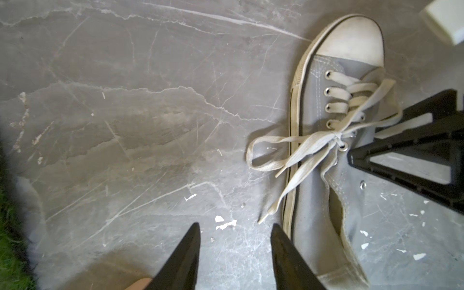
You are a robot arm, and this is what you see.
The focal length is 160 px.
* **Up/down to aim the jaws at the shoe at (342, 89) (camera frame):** Up
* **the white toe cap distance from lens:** 18.7cm
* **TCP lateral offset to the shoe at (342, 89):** Right: 12.4cm
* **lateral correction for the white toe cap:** Right
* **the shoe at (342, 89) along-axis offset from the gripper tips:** 12.7cm
